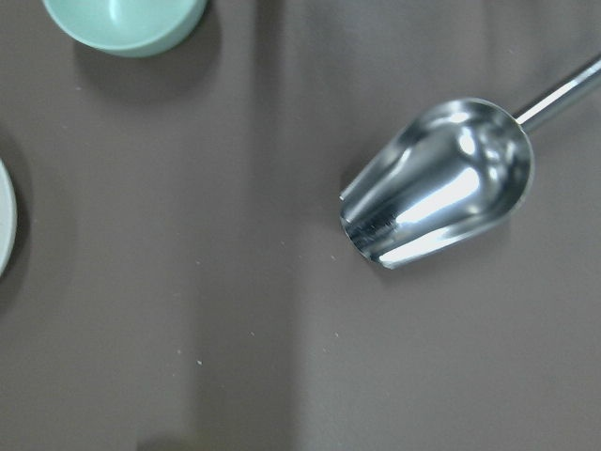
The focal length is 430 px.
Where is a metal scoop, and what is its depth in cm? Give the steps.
Position in the image: (437, 182)
Opposite edges: (454, 100), (503, 219)
Span in the image = sqrt((503 - 454)^2 + (219 - 100)^2) = 129 px
Actual span ≈ 9.4 cm
Distance = focal length * actual span / span in the image = 430 * 9.4 / 129 = 31.3 cm
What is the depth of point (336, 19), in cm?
37.0
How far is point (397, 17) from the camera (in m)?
0.36
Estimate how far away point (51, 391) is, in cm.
37.4
